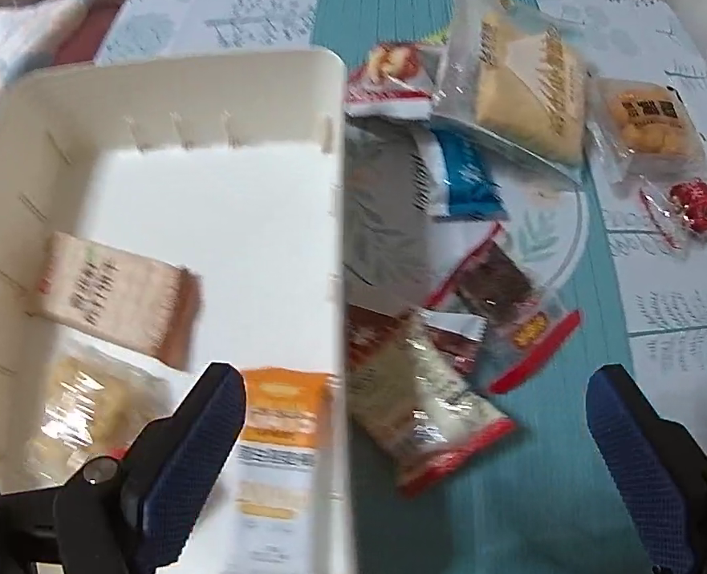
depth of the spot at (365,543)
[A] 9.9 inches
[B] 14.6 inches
[A]
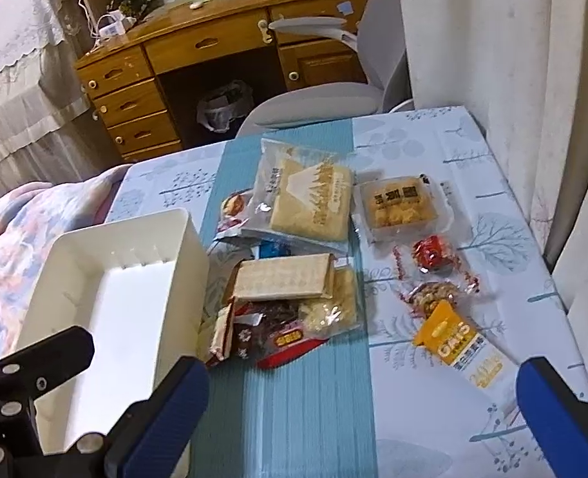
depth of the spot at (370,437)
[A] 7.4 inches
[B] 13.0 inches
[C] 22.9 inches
[B]
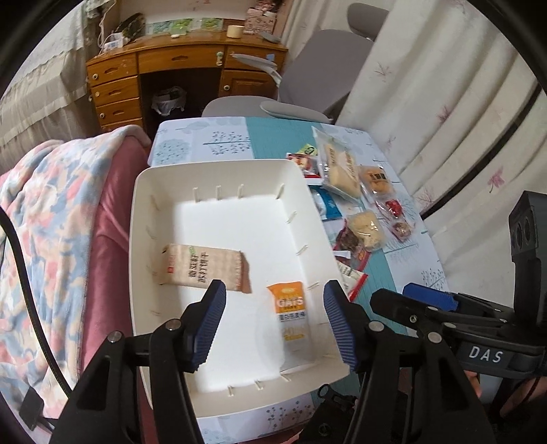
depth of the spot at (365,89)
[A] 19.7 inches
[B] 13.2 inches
[A]
